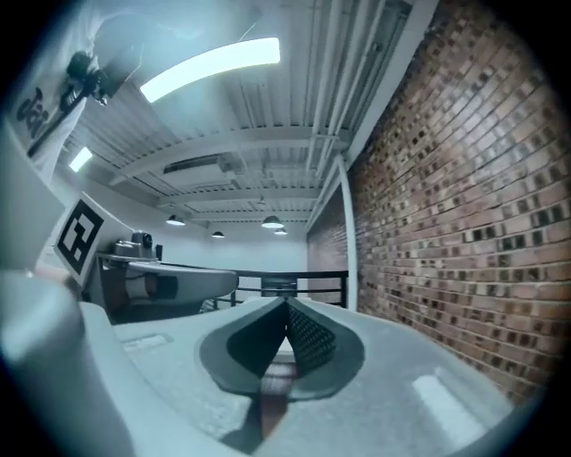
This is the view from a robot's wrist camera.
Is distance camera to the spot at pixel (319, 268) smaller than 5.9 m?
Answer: Yes.
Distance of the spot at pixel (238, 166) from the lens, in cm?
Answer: 258.7 cm.
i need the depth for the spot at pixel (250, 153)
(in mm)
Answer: 2330 mm.
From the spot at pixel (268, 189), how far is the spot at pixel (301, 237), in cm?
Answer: 248.1 cm.
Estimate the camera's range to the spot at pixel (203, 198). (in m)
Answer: 3.639 m.
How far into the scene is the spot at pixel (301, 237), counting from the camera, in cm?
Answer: 535.3 cm.
